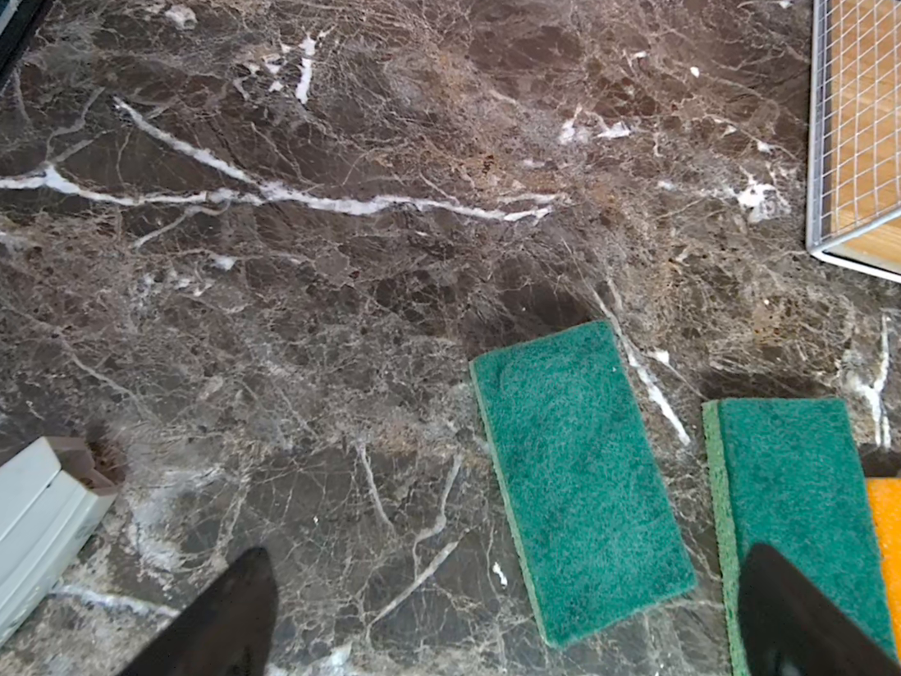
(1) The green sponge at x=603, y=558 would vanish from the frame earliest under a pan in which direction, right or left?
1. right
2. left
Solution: 2
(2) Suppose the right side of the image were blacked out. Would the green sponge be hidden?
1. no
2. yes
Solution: 2
